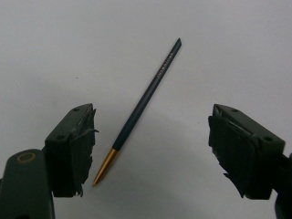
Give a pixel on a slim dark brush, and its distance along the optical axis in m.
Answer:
[142, 105], 0.169 m

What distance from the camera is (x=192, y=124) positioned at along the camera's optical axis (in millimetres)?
171

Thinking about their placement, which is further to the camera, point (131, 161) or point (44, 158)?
point (131, 161)

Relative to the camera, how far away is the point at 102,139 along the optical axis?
172mm

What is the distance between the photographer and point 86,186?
17.3 centimetres

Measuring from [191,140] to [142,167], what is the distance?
0.048 metres

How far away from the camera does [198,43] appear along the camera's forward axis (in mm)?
170

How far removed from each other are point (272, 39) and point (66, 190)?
187 mm

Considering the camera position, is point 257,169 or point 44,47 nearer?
point 257,169

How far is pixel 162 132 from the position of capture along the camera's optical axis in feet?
0.563

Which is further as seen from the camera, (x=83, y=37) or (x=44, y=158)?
(x=83, y=37)

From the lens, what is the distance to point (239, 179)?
80 mm

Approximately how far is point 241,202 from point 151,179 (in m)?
0.079

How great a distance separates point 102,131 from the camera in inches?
6.75

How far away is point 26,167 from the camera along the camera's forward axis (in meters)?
0.060

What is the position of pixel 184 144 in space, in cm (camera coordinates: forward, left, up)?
(17.2, -3.3, -3.0)

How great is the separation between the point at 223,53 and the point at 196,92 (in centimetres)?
4.0

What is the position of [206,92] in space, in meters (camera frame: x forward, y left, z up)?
(0.171, -0.051, 0.014)
